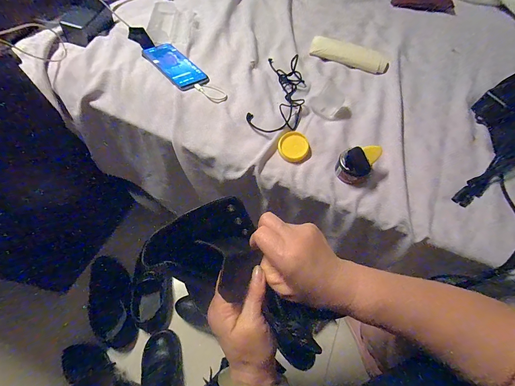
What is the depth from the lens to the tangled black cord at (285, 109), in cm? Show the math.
Edges: (297, 54), (265, 134)
Actual size across the line of sight ≈ 17.6 cm
Size in pixels = √((297 − 265)² + (134 − 54)²) = 86 px
Focal length ≈ 250 px
Depth = focal length × actual size / size in pixels = 250 × 17.6 / 86 = 51.2 cm
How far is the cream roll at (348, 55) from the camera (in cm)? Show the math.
Edges: (310, 43), (388, 66)
Actual size across the line of sight ≈ 19.1 cm
Size in pixels = √((388 − 310)² + (66 − 43)²) = 81 px
Depth = focal length × actual size / size in pixels = 250 × 19.1 / 81 = 59.0 cm
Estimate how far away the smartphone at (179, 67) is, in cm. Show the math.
Edges: (142, 50), (208, 81)
Actual size across the line of sight ≈ 16.1 cm
Size in pixels = √((208 − 142)² + (81 − 50)²) = 73 px
Depth = focal length × actual size / size in pixels = 250 × 16.1 / 73 = 55.1 cm
